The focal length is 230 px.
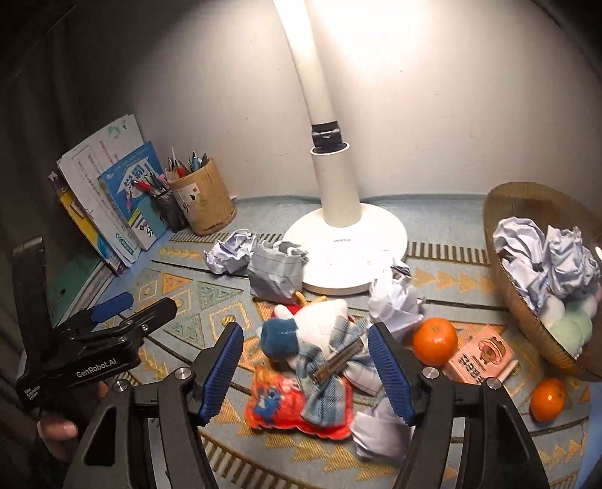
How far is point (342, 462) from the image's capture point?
0.414 feet

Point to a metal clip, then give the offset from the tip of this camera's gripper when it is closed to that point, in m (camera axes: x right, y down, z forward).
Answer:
[339, 363], offset (0.024, 0.032, 0.023)

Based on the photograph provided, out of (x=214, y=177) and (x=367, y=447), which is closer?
(x=367, y=447)

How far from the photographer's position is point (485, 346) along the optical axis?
13.8 cm

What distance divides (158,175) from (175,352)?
40.6 centimetres

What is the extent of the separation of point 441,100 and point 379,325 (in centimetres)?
27.3

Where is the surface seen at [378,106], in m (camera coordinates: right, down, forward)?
(0.093, -0.200, 0.229)

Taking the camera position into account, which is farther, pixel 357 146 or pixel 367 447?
pixel 357 146

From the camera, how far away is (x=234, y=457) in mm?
141

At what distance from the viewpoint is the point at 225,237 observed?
377 millimetres

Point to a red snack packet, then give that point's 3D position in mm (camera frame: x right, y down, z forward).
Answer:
(278,399), at (-19, 100, 154)

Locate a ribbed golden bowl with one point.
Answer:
(527,211)

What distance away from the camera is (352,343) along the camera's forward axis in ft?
0.529

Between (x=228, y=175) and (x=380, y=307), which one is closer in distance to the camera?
(x=380, y=307)

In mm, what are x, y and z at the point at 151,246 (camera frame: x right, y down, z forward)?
(-350, -47, 450)

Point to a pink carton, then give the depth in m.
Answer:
[480,357], 0.134 m

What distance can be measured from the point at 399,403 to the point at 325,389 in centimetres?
8.3

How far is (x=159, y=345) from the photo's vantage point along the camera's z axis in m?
0.246

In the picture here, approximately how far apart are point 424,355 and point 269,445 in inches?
5.65

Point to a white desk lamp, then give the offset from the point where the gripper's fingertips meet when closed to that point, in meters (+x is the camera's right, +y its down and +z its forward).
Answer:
[346, 248], offset (0.048, -0.057, 0.133)

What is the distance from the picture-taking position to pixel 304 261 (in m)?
0.259

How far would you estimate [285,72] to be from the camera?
0.230 m
